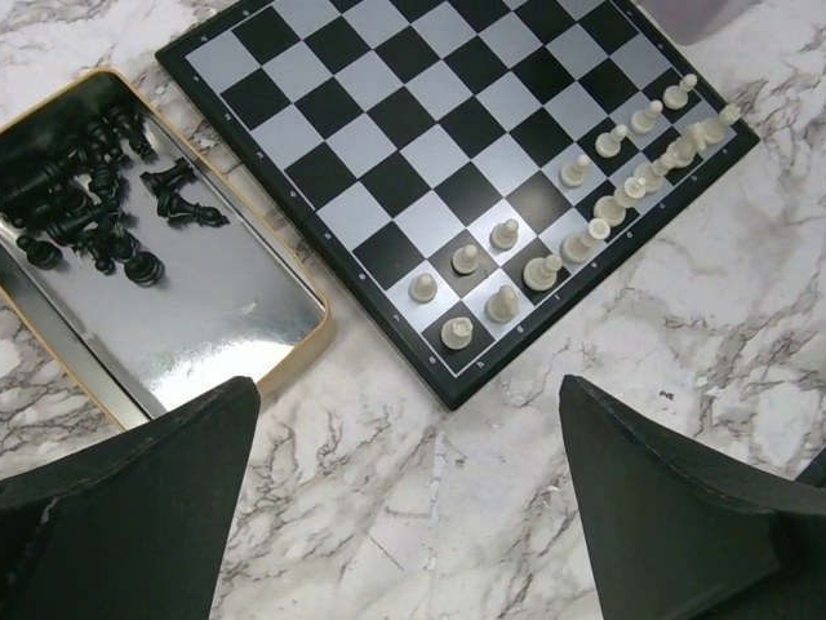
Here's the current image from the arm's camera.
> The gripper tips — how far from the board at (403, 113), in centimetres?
24.8
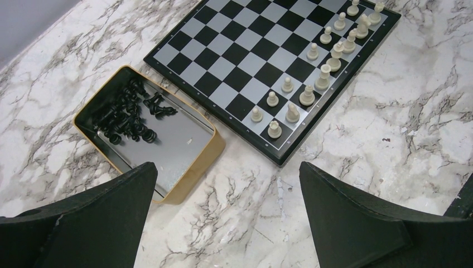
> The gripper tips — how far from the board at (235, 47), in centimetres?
27.1
